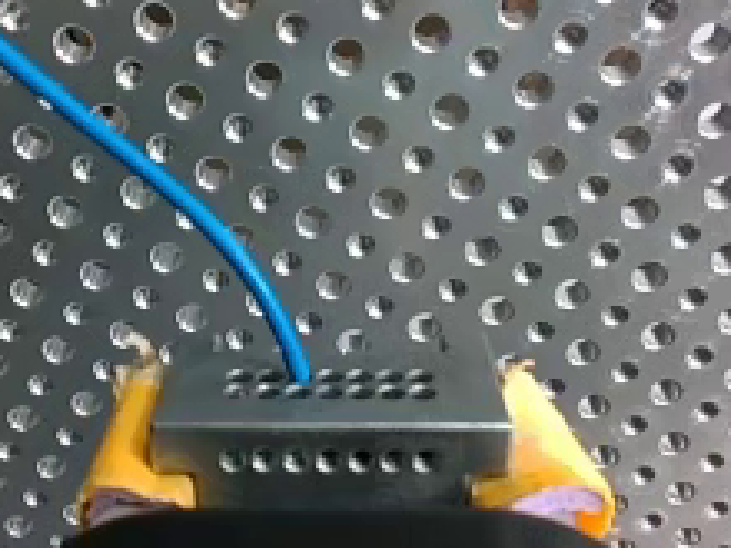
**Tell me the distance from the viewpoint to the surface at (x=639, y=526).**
12.5 inches

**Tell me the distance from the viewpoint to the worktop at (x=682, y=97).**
9.5 inches

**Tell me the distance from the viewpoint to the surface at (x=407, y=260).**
10.5 inches

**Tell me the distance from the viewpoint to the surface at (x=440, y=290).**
10.6 inches

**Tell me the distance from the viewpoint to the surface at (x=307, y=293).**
10.5 inches

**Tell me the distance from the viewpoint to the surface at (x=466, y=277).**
10.5 inches

